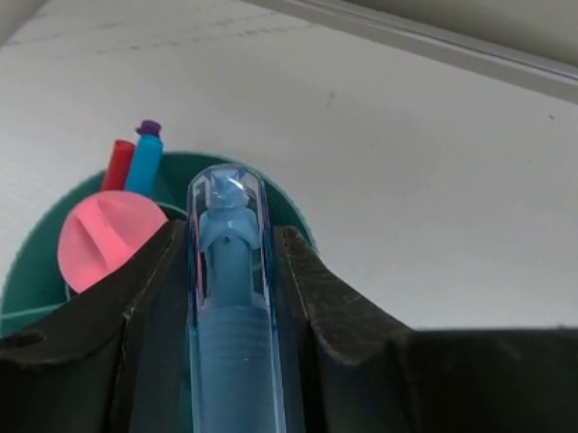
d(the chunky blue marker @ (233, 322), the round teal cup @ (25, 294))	6.4 in
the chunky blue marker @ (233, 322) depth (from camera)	5.3 in
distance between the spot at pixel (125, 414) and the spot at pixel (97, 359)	0.6 in
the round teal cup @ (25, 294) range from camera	10.0 in
